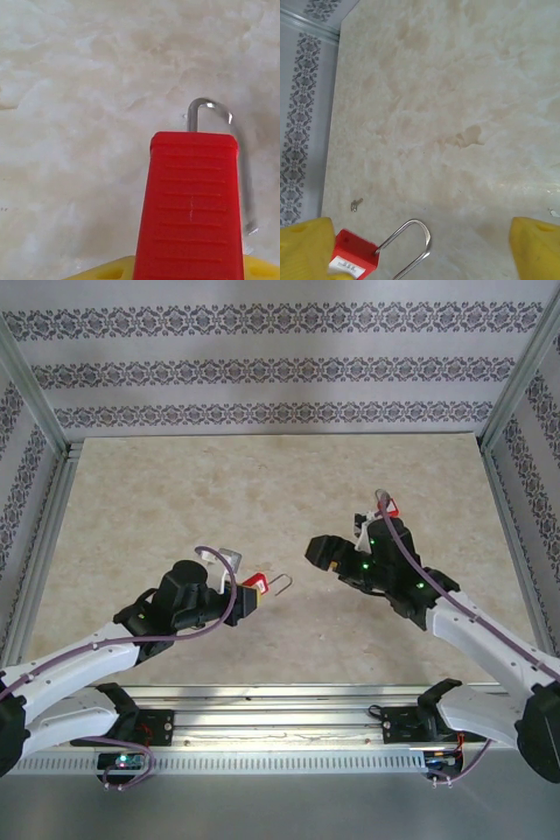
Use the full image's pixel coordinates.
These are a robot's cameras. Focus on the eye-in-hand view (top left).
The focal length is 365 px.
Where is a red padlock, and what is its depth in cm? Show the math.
Pixel: (188, 231)
Opposite edges: (139, 229), (240, 228)
Size in pixels = √((240 − 139)² + (229 − 228)²) = 101 px
Real size ≈ 1.9 cm
Distance = focal length × real size / size in pixels = 365 × 1.9 / 101 = 6.9 cm
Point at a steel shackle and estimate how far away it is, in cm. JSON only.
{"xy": [211, 106], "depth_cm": 32.8}
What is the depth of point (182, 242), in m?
0.068
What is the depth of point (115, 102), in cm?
27.7
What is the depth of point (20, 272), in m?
0.198
